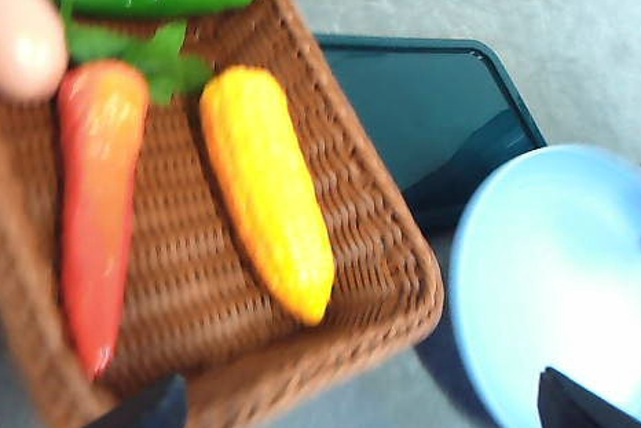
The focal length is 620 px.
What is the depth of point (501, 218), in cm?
41.4
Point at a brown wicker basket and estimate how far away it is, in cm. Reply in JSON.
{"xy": [374, 230], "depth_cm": 34.0}
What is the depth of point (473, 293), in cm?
39.2
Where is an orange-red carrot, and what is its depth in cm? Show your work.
Pixel: (99, 196)
Endpoints: (103, 61), (103, 372)
Size in the image = 372 − 61 = 311 px
Physical size ≈ 14.5 cm
Depth = focal length × physical size / size in the image = 620 × 14.5 / 311 = 28.9 cm
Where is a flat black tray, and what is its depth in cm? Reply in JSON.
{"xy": [422, 113], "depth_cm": 49.3}
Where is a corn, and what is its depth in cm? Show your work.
Pixel: (267, 189)
Endpoints: (228, 67), (310, 326)
Size in the image = √((310 − 228)² + (326 − 67)²) = 272 px
Physical size ≈ 14.3 cm
Depth = focal length × physical size / size in the image = 620 × 14.3 / 272 = 32.6 cm
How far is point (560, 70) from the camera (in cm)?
65.3
